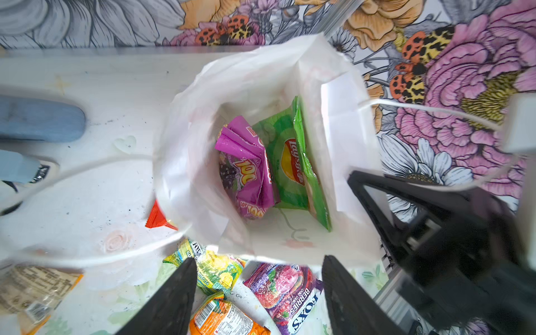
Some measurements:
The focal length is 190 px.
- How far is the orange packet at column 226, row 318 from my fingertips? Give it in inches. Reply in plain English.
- Close to 11.9in.
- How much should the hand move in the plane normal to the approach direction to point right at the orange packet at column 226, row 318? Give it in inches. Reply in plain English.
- Shift 2.2in to the left and 10.9in down.
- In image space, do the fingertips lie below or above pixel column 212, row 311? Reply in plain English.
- The fingertips appear above pixel column 212, row 311 in the photo.
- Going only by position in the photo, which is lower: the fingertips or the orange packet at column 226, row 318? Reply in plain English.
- In the photo, the orange packet at column 226, row 318 appears lower than the fingertips.
